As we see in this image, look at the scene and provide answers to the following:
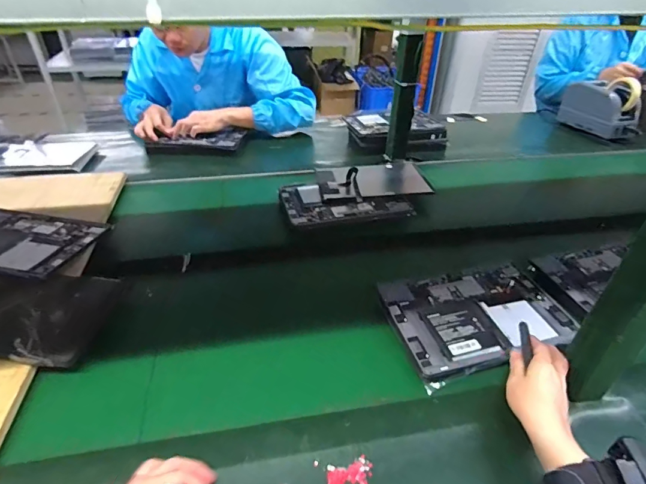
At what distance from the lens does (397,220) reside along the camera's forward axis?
2.571 ft

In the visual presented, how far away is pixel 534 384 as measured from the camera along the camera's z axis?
418 mm

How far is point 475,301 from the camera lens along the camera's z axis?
23.52 inches

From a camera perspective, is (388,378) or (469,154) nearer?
(388,378)

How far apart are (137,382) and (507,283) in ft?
1.828

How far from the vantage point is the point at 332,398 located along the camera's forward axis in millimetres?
536

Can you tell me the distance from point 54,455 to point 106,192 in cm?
57.4

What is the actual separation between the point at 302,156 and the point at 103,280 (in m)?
0.719

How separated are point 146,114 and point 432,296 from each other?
93.6cm

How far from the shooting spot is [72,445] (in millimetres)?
436

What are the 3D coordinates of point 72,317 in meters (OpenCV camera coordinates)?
(-0.354, 0.106, 0.556)

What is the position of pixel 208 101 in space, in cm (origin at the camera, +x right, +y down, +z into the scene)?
(-35.7, -43.9, 122.9)

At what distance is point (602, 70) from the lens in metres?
1.430

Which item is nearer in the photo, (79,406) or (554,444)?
(554,444)

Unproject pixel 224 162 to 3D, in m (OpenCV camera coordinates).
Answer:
(-0.259, -0.209, 1.034)

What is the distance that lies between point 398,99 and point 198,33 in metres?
0.568

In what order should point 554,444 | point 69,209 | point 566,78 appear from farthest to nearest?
point 566,78 > point 69,209 > point 554,444

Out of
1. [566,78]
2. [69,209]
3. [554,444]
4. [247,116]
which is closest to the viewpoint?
[554,444]

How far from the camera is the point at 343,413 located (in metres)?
0.463

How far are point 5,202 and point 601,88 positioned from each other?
5.274 feet

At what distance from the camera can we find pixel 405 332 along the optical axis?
1.788 feet

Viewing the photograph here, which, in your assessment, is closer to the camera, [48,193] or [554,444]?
[554,444]

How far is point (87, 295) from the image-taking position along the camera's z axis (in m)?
0.587
